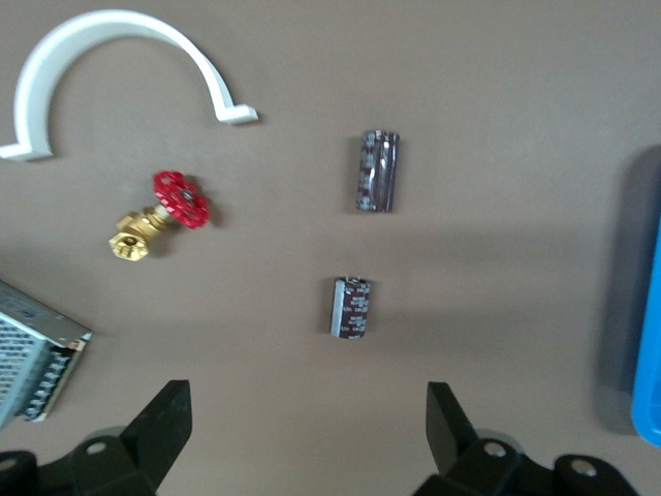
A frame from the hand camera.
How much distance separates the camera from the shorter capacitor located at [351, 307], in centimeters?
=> roughly 32.2 cm
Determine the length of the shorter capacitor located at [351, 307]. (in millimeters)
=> roughly 50 mm
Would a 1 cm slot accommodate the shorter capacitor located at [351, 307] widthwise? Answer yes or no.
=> no
